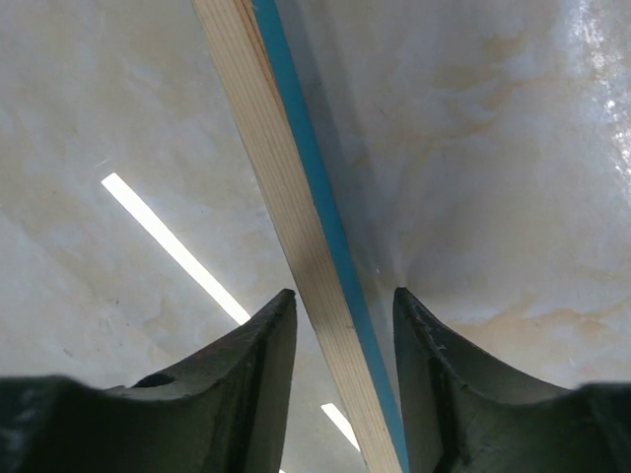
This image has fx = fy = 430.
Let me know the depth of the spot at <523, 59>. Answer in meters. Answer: 0.104 m.
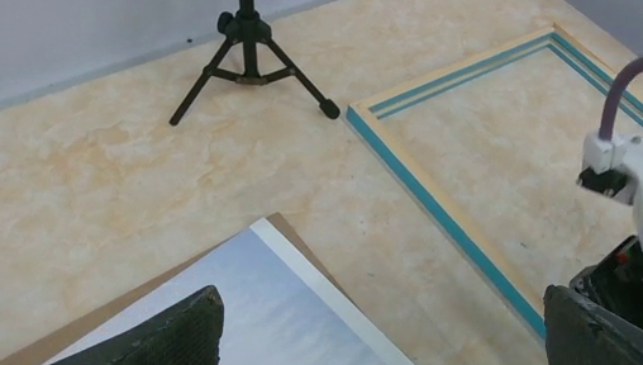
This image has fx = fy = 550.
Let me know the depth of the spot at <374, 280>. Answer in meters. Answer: 0.479 m.
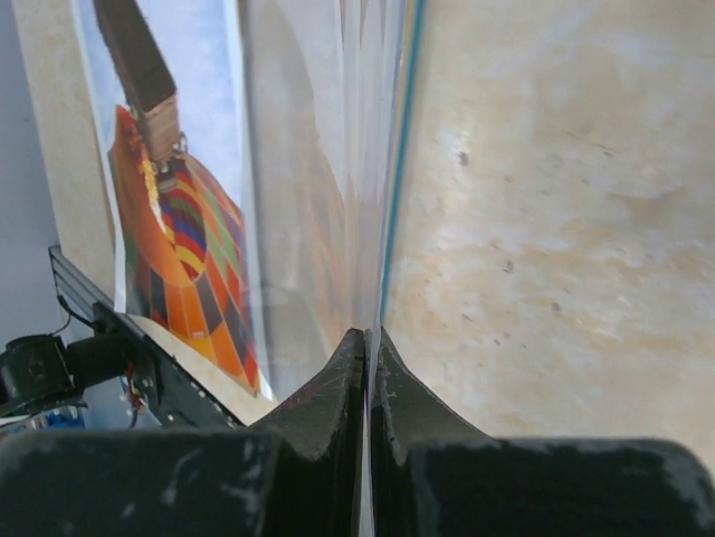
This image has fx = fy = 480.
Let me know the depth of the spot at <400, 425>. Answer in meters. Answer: 0.077 m.
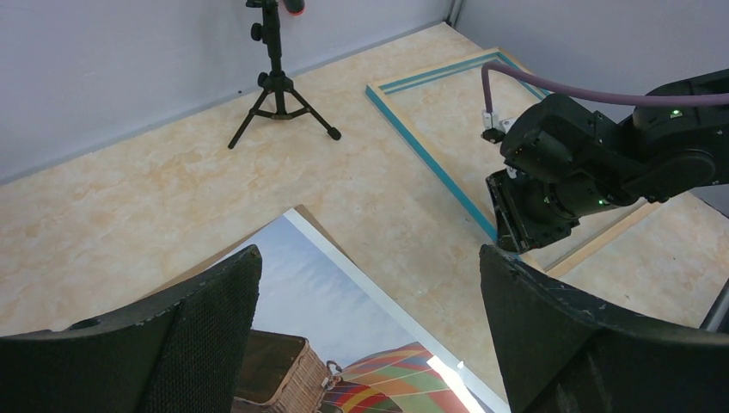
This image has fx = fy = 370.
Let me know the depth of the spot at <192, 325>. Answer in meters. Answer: 0.090 m.
